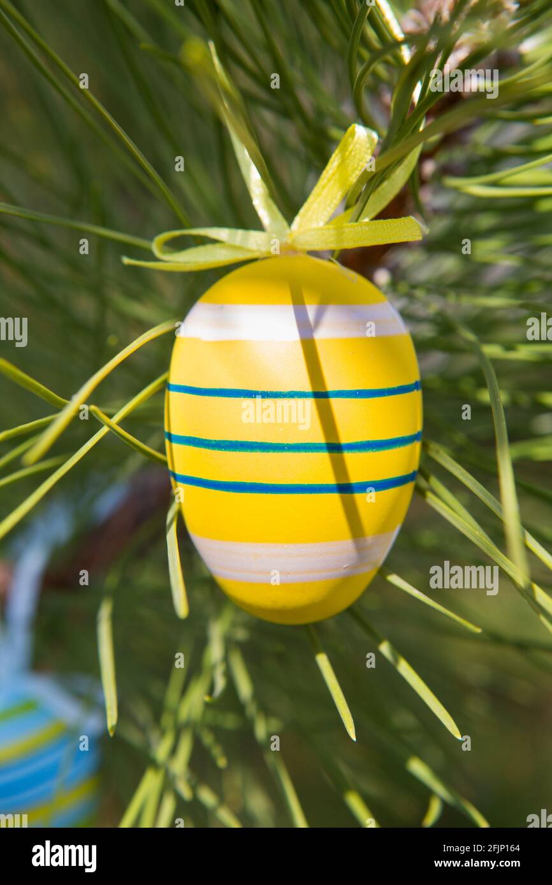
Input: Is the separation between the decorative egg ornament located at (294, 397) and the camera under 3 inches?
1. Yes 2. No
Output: 2
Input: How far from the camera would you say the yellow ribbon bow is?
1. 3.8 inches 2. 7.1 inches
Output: 2
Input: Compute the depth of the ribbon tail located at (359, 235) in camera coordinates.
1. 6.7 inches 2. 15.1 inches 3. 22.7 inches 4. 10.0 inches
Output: 1
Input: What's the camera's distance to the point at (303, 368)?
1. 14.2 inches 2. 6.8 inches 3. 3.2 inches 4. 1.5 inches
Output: 2
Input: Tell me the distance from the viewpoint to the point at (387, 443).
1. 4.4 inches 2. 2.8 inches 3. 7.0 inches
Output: 3
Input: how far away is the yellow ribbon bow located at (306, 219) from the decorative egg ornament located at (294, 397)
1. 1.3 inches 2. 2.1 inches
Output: 1
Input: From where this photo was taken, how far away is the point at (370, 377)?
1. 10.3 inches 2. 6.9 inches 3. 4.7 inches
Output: 2
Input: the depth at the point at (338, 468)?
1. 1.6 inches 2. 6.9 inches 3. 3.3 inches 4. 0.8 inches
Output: 2
